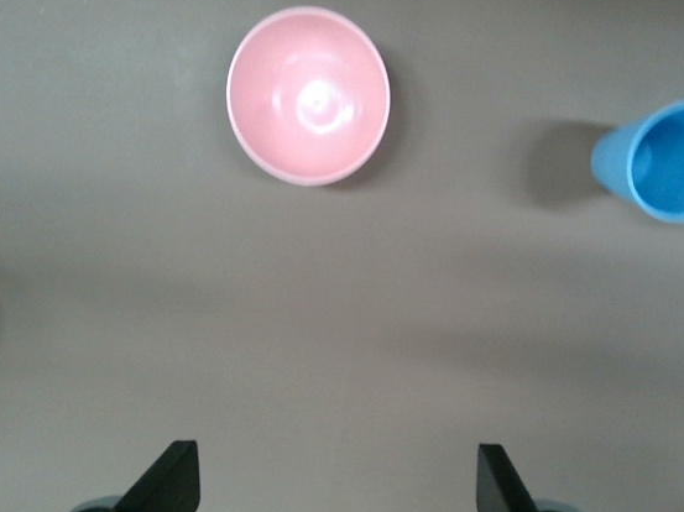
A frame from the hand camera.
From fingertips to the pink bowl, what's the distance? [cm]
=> approximately 35.4 cm
